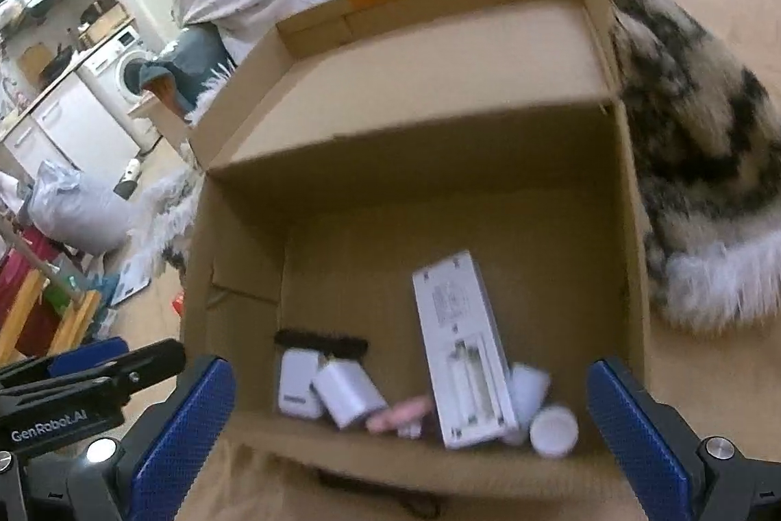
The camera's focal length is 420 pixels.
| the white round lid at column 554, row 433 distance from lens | 20.2cm. |
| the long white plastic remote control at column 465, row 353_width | 4.6cm. |
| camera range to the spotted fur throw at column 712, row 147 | 23.0cm. |
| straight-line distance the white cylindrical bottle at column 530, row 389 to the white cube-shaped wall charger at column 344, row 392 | 11.9cm. |
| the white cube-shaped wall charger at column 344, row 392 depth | 26.4cm. |
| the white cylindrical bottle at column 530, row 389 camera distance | 23.4cm. |
